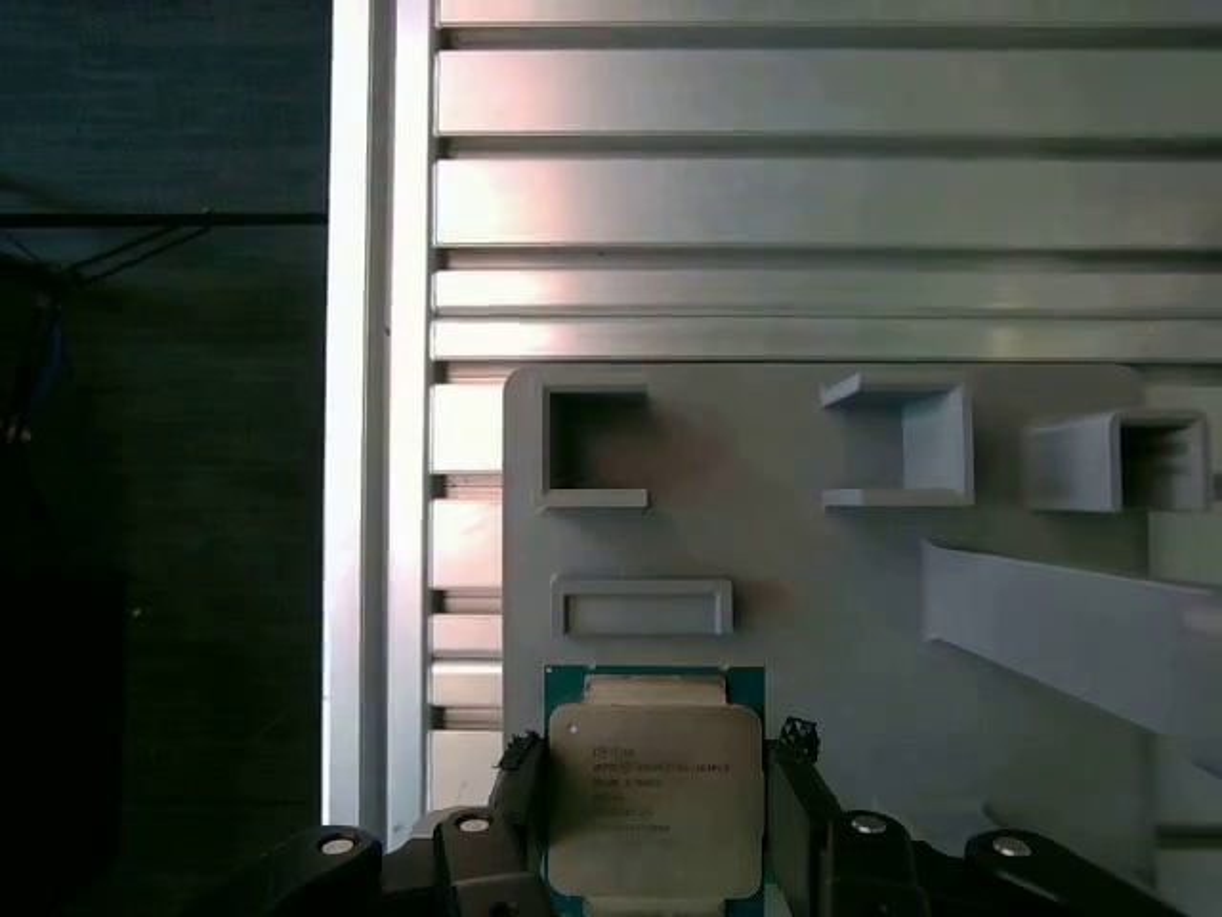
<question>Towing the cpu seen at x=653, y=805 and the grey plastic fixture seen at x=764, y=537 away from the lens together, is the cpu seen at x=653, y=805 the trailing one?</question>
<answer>yes</answer>
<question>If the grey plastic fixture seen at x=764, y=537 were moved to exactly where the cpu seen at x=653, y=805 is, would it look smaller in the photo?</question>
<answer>no</answer>
